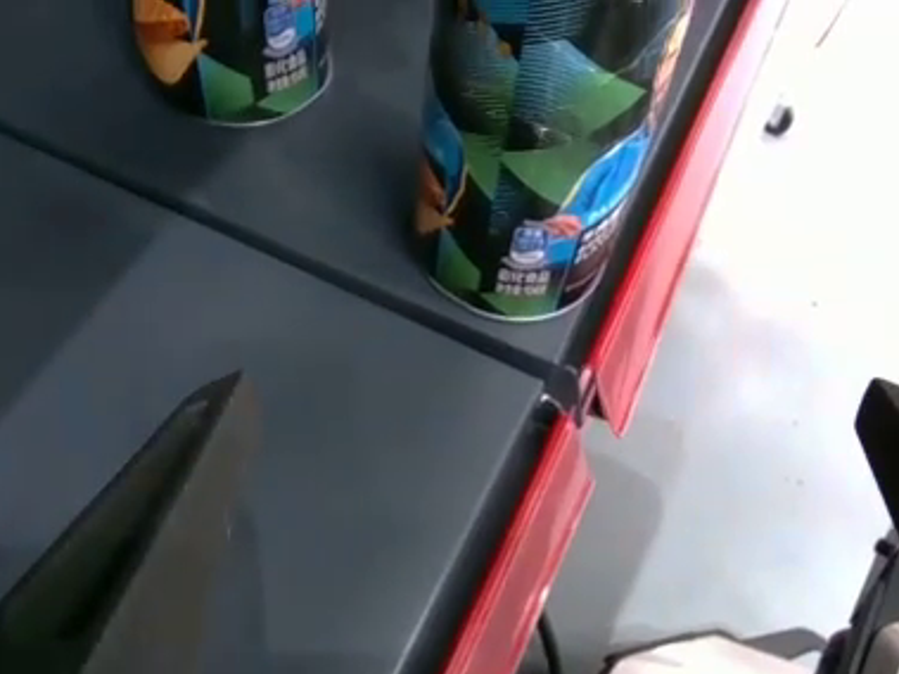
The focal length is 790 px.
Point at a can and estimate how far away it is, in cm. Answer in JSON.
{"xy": [549, 77], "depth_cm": 18.2}
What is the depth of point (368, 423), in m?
0.235
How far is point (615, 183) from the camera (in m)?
0.219
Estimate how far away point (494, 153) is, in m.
0.203
